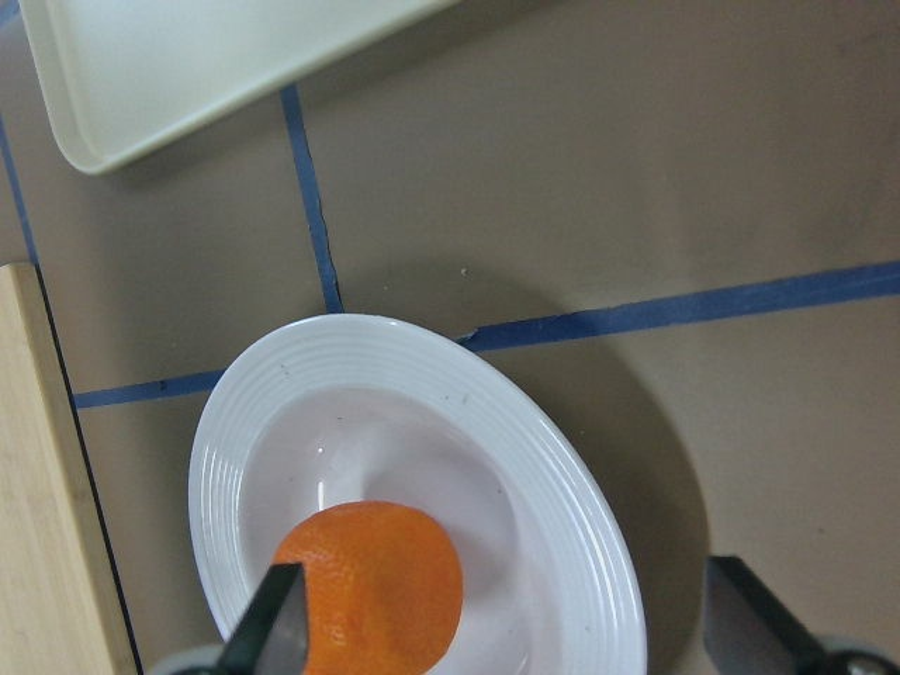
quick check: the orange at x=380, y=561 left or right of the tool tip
Left!

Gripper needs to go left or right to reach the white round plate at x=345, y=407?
From what I can see, left.

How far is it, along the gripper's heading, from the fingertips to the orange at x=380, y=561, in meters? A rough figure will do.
Still 0.08 meters.

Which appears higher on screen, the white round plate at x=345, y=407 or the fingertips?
In the image, the white round plate at x=345, y=407 appears higher than the fingertips.

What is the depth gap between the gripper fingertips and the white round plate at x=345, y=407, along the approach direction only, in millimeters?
Estimated 121 millimeters.

